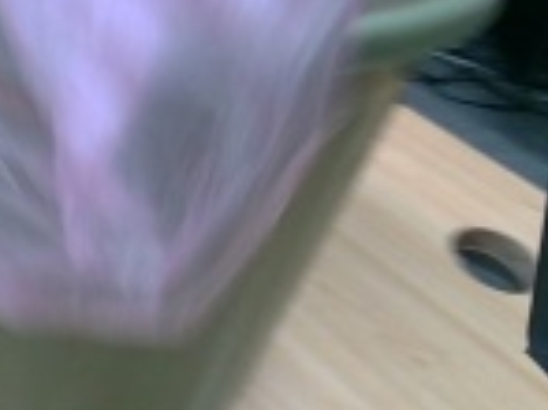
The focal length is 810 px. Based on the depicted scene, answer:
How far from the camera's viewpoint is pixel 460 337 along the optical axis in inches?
15.75

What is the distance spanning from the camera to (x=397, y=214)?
462mm

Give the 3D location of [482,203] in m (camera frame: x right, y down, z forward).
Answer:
(0.119, -0.002, 0.492)

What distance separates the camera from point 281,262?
0.25 meters

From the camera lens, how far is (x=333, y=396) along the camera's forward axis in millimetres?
352

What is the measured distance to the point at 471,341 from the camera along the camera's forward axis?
1.314ft

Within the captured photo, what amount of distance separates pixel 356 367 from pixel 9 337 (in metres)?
0.18

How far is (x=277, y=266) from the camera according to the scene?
25.4 centimetres

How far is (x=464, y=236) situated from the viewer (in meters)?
0.46

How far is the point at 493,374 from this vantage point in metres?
0.39

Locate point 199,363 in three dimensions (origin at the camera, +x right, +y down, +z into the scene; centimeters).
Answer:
(-2.5, 5.2, 26.9)

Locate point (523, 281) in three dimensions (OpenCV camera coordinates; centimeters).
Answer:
(12.8, 3.9, 44.6)

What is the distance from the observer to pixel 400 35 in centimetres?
18.1

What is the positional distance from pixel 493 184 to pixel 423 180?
4.8cm
